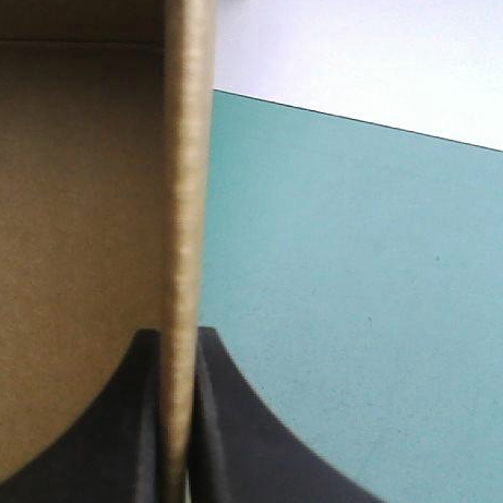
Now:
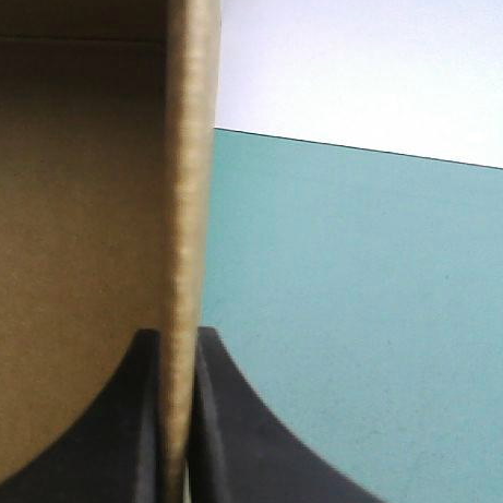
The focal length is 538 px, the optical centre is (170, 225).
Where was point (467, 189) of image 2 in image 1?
[467, 171]
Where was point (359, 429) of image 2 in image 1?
[328, 400]
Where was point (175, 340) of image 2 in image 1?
moved
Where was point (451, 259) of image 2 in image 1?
[441, 240]
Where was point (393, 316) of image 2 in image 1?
[375, 294]
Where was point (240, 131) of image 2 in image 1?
[240, 95]
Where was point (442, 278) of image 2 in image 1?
[429, 259]
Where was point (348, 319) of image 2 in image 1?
[330, 293]
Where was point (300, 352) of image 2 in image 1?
[278, 323]
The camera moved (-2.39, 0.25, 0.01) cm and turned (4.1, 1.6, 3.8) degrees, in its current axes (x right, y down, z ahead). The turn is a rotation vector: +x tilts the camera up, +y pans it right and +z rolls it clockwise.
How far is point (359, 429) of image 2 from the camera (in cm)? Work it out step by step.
In image 1: (328, 400)
Lens distortion: small
Corrected for the turn = (328, 400) rotated by (-4.1, -1.6, -3.8) degrees = (328, 431)
Parallax in x = 328 - 359 = -31 px
Pixels from centre = 328 - 170 = 158 px
Depth = (focal length * move right - pixels from centre * move ahead) / parallax = (538 * (-2.39) - 158 * 0.01) / (-31) = (-1285.82 - 1.58) / (-31) = -1287.4 / (-31) = 41.5 cm
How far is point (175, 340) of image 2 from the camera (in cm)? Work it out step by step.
In image 1: it moved, so can't triangulate
Depth by eye ≈ 8.8 cm
